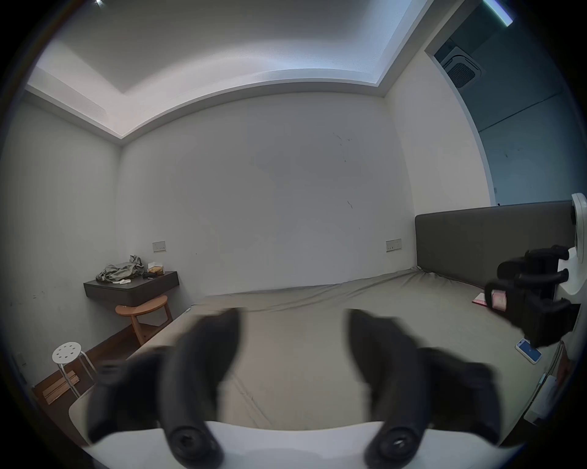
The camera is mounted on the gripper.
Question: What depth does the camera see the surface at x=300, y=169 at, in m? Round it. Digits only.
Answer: 1.4

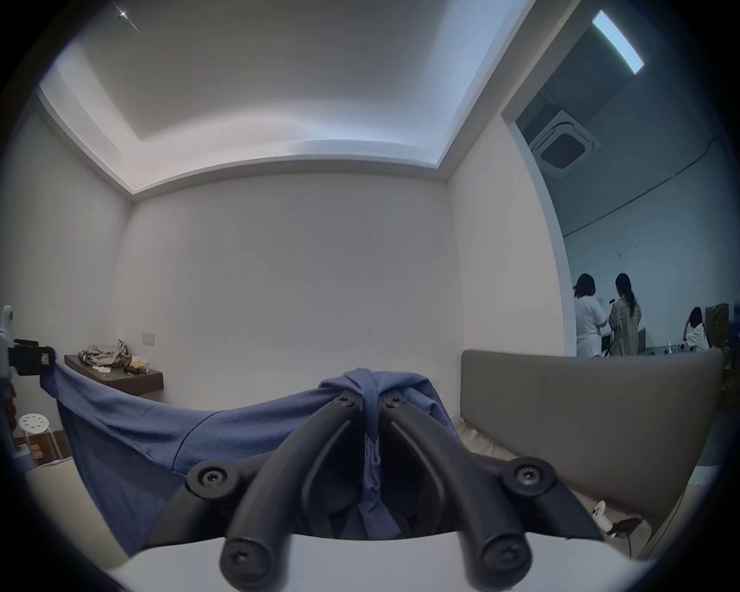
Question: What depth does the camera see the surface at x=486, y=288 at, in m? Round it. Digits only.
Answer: 1.2

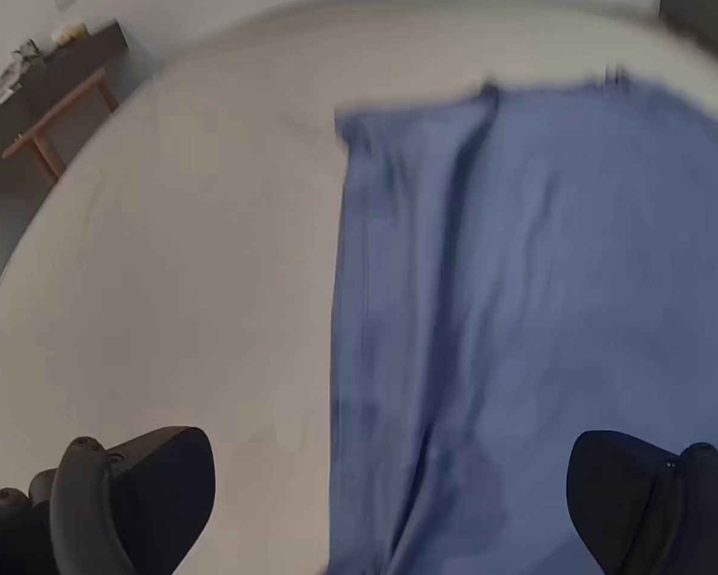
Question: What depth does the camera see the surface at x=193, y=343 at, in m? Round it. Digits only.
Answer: 0.3

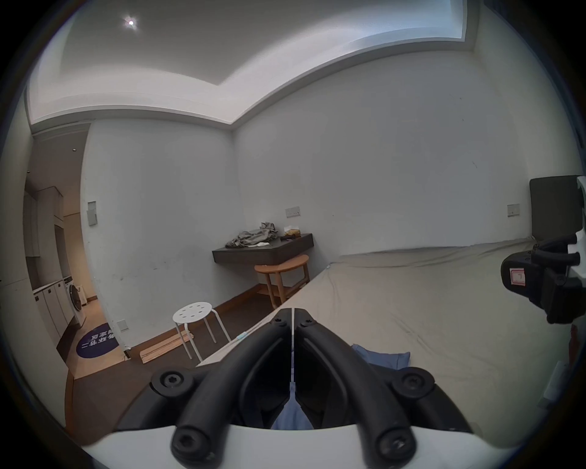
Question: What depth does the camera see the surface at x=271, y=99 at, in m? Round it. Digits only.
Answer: 1.6

